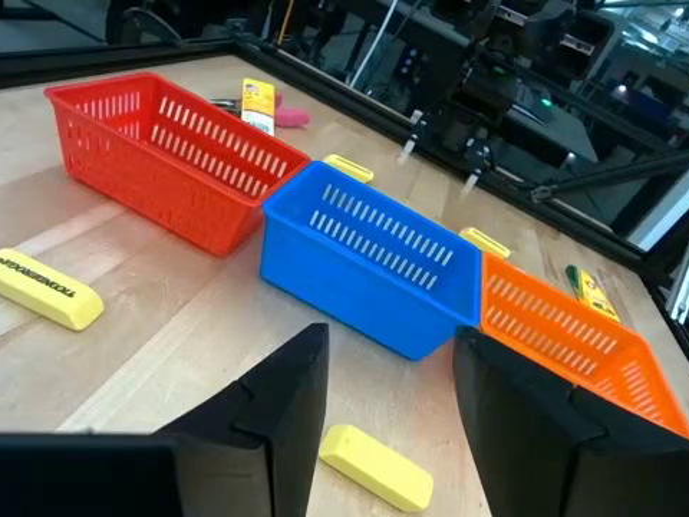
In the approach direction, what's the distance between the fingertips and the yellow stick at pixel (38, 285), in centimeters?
11.8 cm
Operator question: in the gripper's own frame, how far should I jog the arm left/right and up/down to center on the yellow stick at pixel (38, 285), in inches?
6.6 in to the left and 1.4 in down
